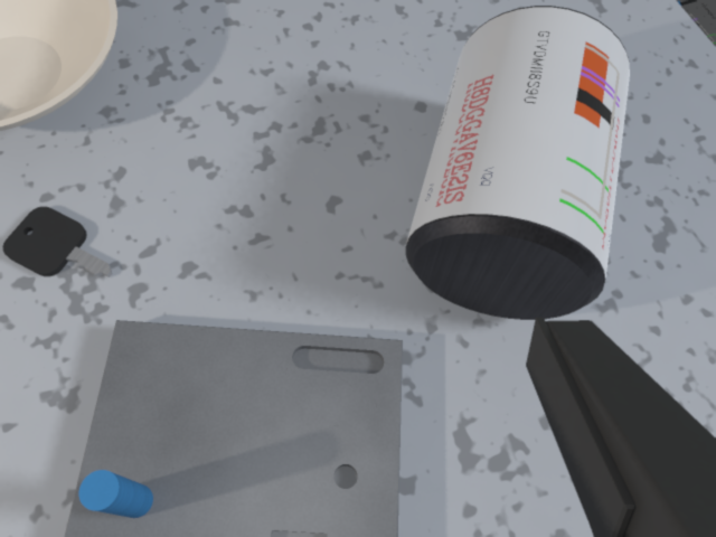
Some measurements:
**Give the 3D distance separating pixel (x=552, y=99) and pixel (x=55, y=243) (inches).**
8

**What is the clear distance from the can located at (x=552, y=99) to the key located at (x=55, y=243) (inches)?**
5

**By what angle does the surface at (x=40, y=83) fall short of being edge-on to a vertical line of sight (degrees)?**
90

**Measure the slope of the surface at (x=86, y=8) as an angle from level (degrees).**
42

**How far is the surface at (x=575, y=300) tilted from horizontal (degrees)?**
90

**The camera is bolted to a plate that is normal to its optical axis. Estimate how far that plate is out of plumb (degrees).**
65

